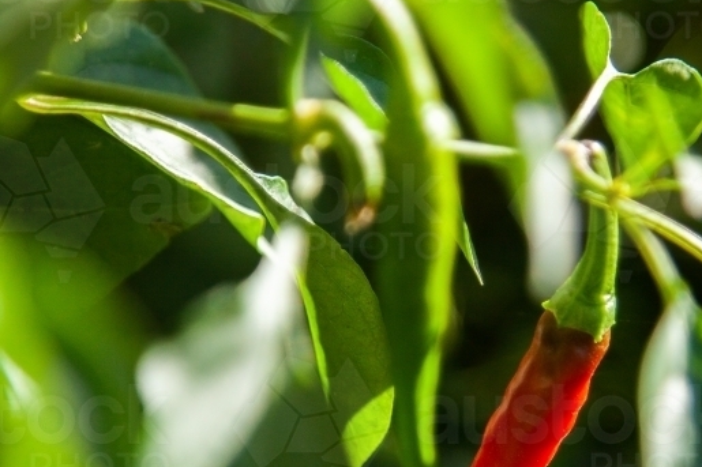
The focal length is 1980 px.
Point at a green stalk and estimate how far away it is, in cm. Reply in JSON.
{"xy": [592, 279], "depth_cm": 24.3}
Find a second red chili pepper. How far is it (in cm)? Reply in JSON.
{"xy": [502, 459], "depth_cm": 25.5}
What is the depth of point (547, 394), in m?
0.252
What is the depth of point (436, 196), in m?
0.184
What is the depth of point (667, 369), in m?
0.268
